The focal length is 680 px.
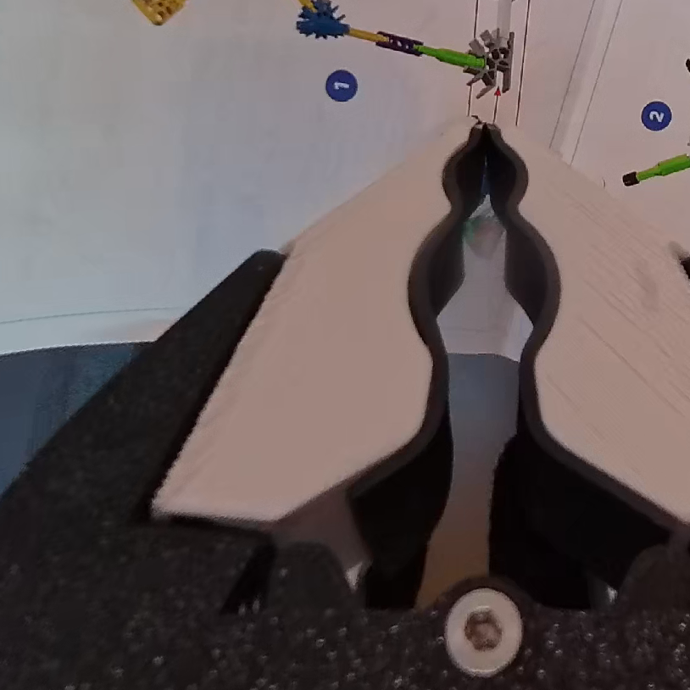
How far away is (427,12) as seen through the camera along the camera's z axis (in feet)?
0.447

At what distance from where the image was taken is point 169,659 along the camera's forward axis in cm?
6.1

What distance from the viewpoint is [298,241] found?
102 mm

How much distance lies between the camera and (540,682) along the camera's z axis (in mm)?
54

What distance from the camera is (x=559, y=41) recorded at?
5.47 inches

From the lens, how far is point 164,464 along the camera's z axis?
0.078 m

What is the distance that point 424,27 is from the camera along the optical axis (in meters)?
0.138

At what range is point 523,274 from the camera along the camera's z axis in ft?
0.336

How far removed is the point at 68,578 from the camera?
2.81 inches
